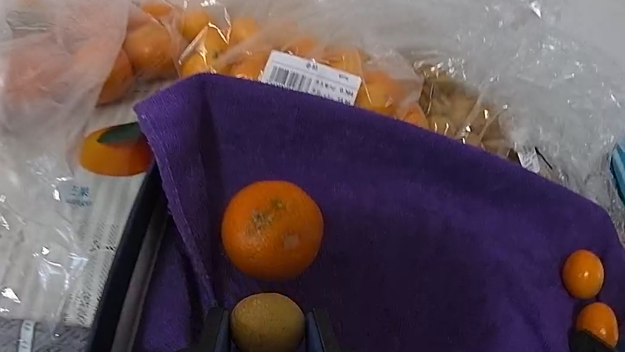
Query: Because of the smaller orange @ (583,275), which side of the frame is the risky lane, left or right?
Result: right
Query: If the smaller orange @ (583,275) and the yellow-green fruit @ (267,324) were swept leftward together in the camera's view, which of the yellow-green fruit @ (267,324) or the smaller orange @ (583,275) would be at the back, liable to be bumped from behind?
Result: the smaller orange
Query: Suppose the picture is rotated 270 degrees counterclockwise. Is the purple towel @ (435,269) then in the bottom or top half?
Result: bottom
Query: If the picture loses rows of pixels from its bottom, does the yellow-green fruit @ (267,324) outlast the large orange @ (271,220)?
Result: no
